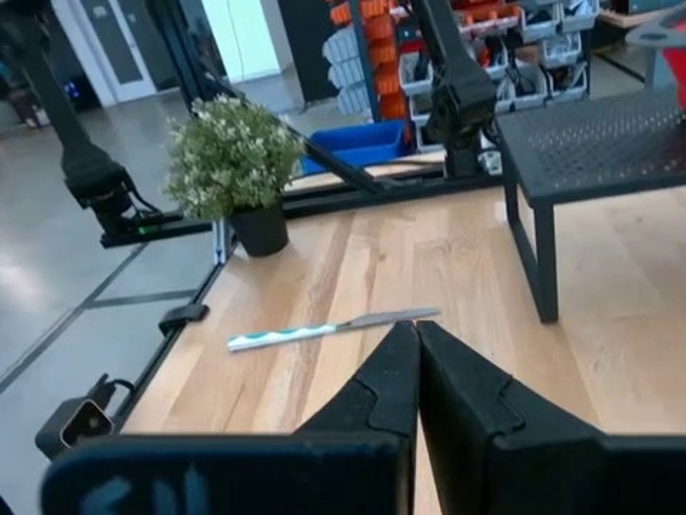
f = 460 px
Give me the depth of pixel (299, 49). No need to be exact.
Close to 4.2 meters.
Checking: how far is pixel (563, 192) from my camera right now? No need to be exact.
It's roughly 0.3 meters from the lens.
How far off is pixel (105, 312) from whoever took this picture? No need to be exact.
It's about 2.4 meters away.
